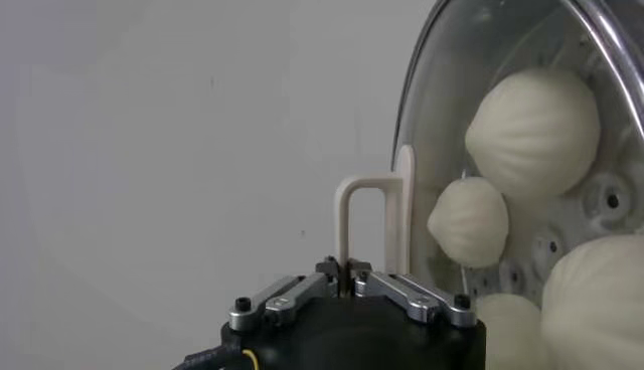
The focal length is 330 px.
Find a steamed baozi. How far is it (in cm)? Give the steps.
Position in the image: (533, 131)
Edge pixels: (493, 89), (581, 177)
Apparent span = √((581 - 493)² + (177 - 89)²) = 124 px
Real span ≈ 6.6 cm
Distance = focal length · real span / apparent span = 330 · 6.6 / 124 = 17.6 cm
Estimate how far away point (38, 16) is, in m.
0.466
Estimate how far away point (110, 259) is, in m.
0.526
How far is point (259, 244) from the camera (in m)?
0.522
